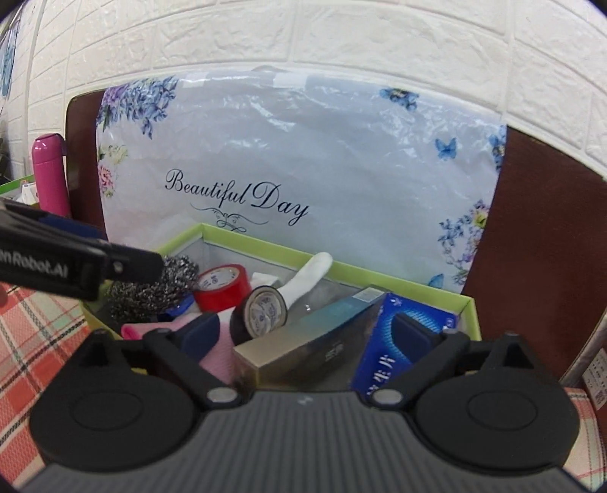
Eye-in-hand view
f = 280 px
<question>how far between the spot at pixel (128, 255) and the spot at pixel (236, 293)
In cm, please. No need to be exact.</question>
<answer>Around 9 cm.</answer>
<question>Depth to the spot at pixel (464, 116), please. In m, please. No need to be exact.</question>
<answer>0.18 m, roughly.</answer>
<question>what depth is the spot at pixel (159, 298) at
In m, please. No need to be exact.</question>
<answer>About 0.18 m.</answer>
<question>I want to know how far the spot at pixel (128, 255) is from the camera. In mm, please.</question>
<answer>118 mm or so.</answer>
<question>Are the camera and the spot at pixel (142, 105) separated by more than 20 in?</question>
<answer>No</answer>
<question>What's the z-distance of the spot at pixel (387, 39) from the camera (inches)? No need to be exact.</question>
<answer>8 in.</answer>
